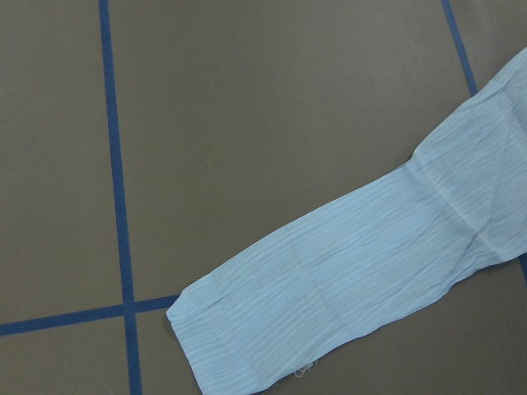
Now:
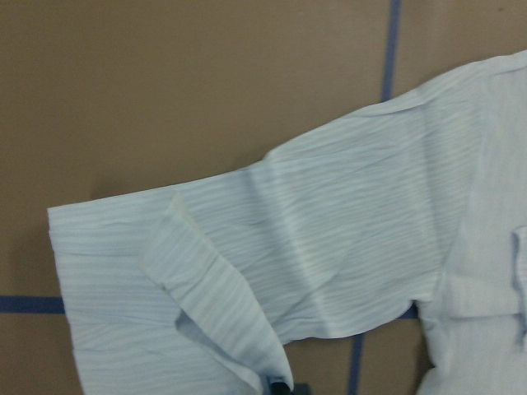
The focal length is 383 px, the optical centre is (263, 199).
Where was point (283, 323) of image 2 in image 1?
[465, 260]
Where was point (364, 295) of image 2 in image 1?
[515, 228]
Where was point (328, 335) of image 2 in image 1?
[502, 260]
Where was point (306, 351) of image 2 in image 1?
[489, 276]
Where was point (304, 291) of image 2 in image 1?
[471, 234]
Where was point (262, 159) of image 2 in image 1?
[411, 157]
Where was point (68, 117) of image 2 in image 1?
[293, 167]
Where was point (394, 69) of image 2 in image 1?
[473, 71]
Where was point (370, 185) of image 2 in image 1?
[489, 152]
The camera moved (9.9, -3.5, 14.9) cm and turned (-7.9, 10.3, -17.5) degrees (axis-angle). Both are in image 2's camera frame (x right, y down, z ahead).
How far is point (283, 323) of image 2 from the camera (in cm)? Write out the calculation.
In image 1: (465, 260)
Lens distortion: small
Without the rotation = (465, 260) rotated by (7.9, -10.3, 17.5) degrees = (365, 248)
Parallax in x = 365 - 283 = 82 px
Pixels from centre = 365 - 263 = 102 px
Depth = (focal length * move right - pixels from centre * move ahead) / parallax = (383 * 9.9 - 102 * 14.9) / 82 = (3791.7 - 1519.8) / 82 = 2271.9 / 82 = 27.7 cm
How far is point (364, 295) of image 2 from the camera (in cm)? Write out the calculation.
In image 1: (515, 228)
Lens distortion: small
Without the rotation = (515, 228) rotated by (7.9, -10.3, 17.5) degrees = (414, 233)
Parallax in y = 233 - 295 = -62 px
Pixels from centre = 233 - 199 = 34 px
Depth = (focal length * move down - pixels from centre * move ahead) / parallax = (383 * (-3.5) - 34 * 14.9) / (-62) = (-1340.5 - 506.6) / (-62) = -1847.1 / (-62) = 29.8 cm
